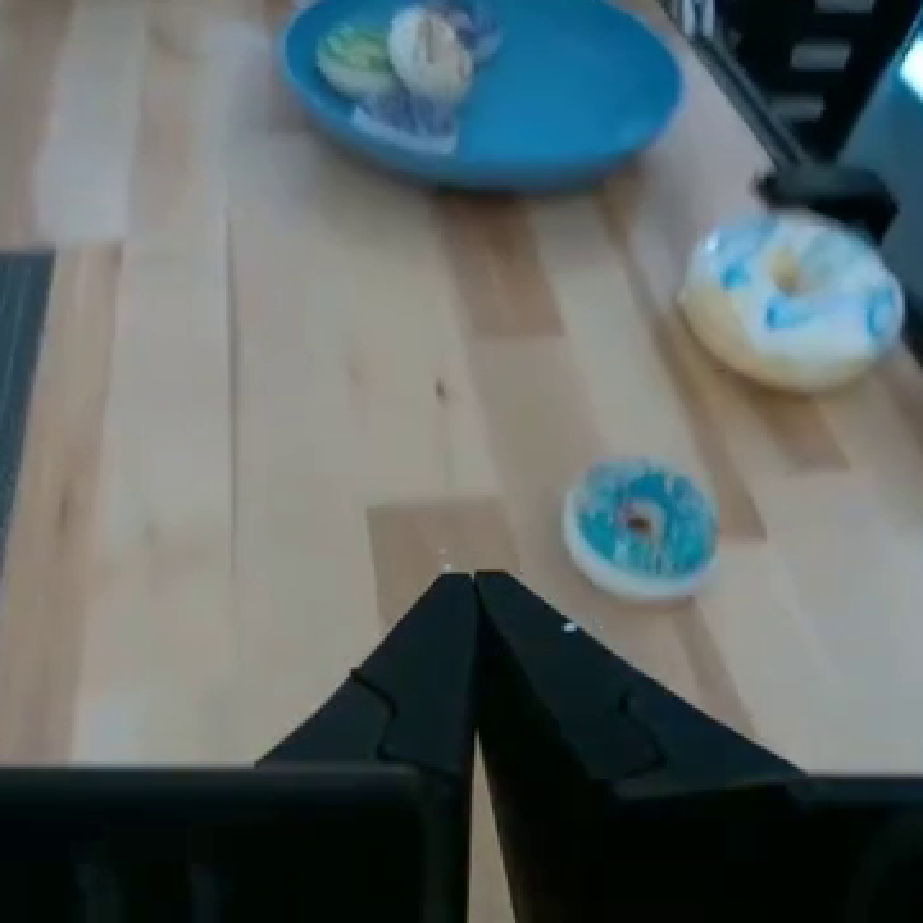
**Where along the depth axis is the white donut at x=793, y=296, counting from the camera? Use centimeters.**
31.2 centimeters

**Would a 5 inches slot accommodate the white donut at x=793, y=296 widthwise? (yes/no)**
yes

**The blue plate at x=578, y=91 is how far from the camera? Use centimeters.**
44.0 centimeters

